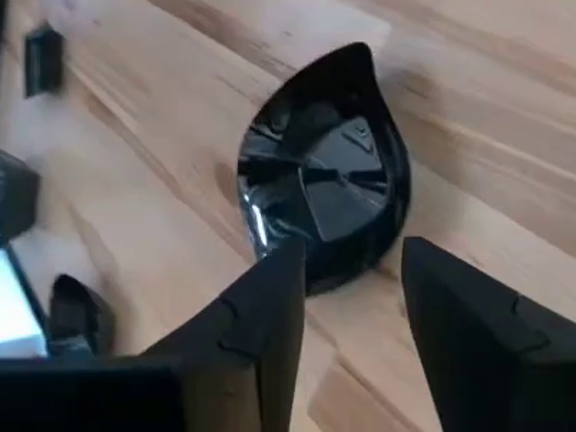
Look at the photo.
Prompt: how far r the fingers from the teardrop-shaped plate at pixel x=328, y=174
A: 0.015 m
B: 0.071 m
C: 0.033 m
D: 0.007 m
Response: B: 0.071 m

